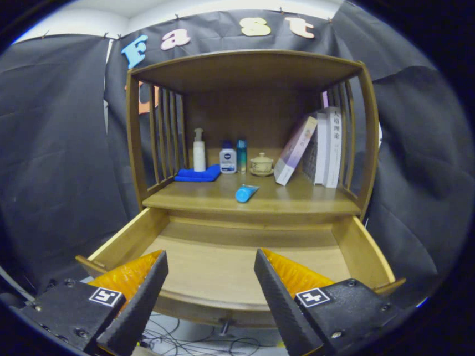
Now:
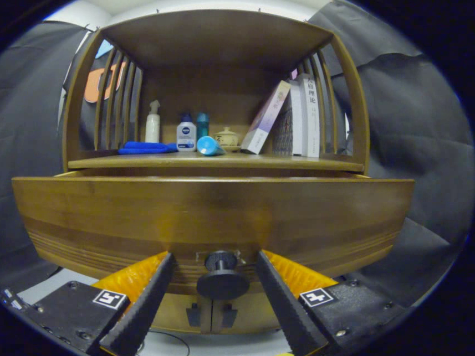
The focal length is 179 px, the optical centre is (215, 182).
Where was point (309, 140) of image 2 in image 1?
[329, 174]
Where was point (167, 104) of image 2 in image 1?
[208, 126]
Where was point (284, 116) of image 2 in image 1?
[312, 147]
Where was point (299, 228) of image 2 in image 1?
hidden
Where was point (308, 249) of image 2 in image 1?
hidden
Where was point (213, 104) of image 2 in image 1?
[249, 126]
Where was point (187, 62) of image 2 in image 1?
[222, 87]
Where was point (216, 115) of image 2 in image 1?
[253, 138]
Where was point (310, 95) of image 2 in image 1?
[334, 131]
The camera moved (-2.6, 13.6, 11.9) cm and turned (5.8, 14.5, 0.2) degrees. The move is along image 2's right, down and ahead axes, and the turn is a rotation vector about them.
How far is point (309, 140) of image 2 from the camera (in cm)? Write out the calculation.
Same point in image 1: (329, 174)
Lens distortion: too large to triangulate
Estimated depth ≈ 38.4 cm
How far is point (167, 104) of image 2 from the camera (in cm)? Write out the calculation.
Same point in image 1: (208, 126)
Lens distortion: too large to triangulate
Estimated depth ≈ 53.9 cm
